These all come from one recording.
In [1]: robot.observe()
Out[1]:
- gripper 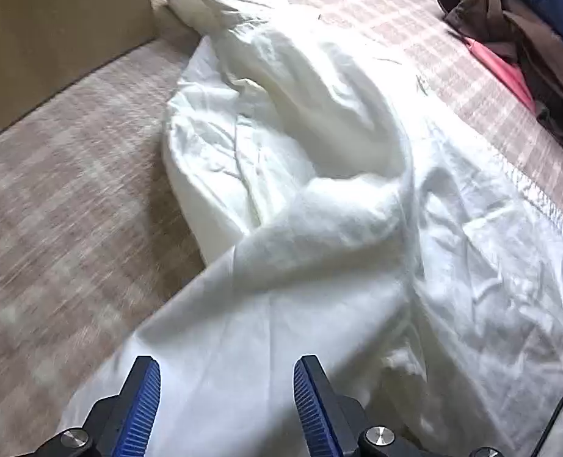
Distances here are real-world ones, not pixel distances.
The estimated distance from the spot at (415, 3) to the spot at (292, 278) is 0.438 m.
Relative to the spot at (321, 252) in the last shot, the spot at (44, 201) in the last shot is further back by 0.038 m.
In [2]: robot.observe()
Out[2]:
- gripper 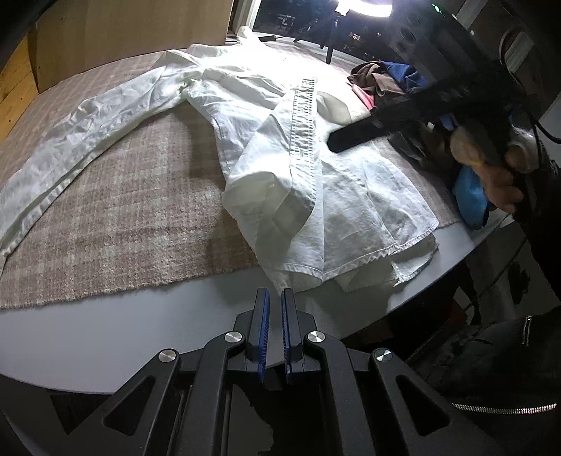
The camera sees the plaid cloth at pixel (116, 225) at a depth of 0.147 m.
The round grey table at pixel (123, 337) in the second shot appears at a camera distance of 0.116 m.
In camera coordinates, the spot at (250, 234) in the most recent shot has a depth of 0.158 m.
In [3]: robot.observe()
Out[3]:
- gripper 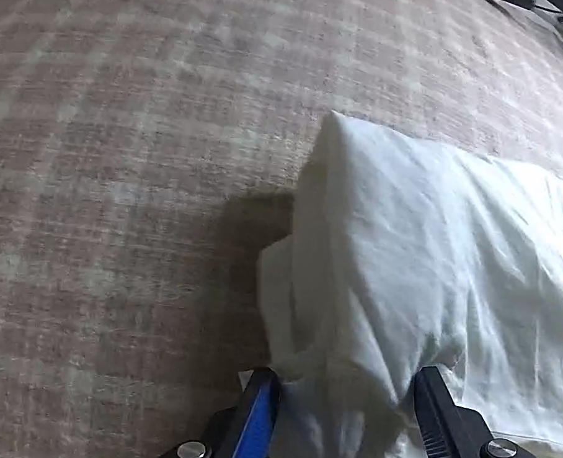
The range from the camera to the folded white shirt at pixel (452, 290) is 0.113 m.
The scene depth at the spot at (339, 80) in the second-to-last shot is 0.410 m.
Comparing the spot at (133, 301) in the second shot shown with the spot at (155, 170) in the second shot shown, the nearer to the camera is the spot at (133, 301) in the second shot shown.
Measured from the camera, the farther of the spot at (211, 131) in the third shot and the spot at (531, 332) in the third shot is the spot at (211, 131) in the third shot.
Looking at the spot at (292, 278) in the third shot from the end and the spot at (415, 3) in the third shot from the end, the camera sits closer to the spot at (292, 278) in the third shot from the end.
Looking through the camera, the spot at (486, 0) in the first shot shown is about 0.340 m away.
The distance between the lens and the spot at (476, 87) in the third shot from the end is 0.343 m.
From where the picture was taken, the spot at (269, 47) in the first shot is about 0.233 m away.
